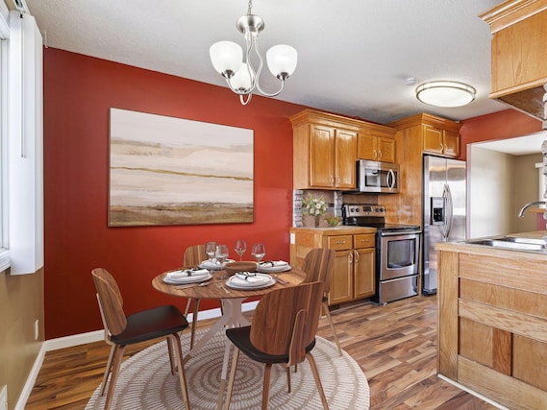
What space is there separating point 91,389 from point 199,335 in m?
0.95

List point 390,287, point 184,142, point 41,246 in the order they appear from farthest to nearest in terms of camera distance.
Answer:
point 390,287 → point 184,142 → point 41,246

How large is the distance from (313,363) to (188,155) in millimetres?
2370

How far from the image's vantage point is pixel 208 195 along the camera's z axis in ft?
10.9

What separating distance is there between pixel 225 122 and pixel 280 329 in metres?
2.58

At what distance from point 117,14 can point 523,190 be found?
24.8 feet

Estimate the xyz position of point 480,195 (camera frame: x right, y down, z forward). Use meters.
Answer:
(3.35, -0.16, 4.83)

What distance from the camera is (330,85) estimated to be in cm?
341

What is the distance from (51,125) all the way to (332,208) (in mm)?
3181

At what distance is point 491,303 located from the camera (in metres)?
1.84

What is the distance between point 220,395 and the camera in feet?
5.64

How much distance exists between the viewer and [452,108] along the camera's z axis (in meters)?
4.14

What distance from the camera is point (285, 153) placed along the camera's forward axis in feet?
12.8

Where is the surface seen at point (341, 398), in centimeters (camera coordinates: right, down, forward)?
(43, 120, 189)

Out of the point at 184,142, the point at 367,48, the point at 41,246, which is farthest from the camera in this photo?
the point at 184,142

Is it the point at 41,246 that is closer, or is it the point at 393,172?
the point at 41,246

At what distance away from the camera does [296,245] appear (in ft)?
12.5

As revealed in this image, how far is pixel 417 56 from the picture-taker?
2.71m

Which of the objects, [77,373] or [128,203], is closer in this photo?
[77,373]

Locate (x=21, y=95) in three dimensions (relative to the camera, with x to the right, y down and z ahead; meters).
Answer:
(-1.47, -0.64, 1.86)

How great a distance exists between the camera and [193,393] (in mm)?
1984

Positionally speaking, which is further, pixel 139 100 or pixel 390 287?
pixel 390 287

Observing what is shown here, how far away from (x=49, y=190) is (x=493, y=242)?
3.56m
